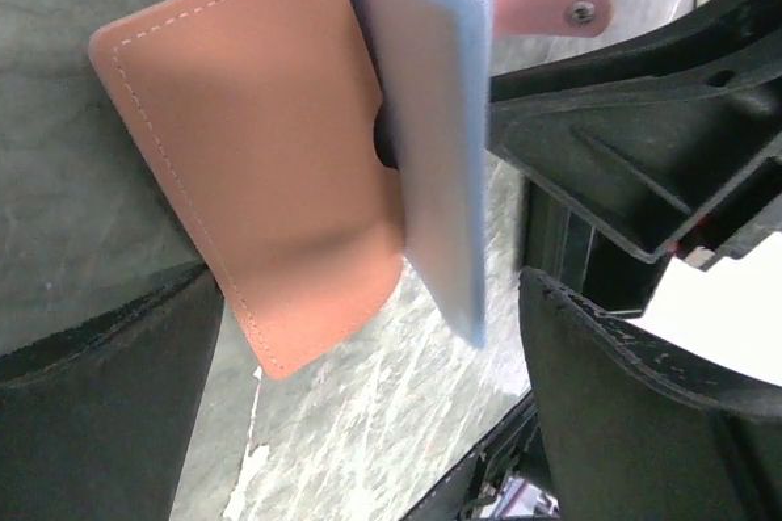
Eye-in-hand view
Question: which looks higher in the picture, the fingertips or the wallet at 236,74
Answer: The wallet at 236,74.

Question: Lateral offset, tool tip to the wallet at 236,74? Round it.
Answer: Left 1 in.

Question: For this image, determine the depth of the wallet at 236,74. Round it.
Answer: 5 in.

